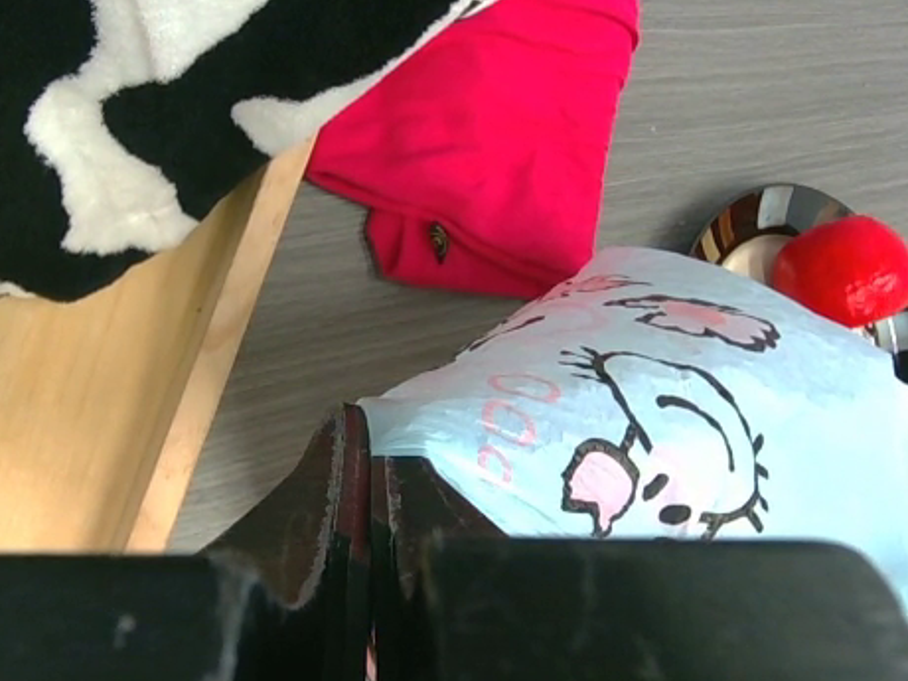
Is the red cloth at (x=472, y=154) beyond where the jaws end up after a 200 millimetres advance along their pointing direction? yes
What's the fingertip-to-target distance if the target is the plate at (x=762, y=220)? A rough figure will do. about 439 millimetres
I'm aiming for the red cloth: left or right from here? right
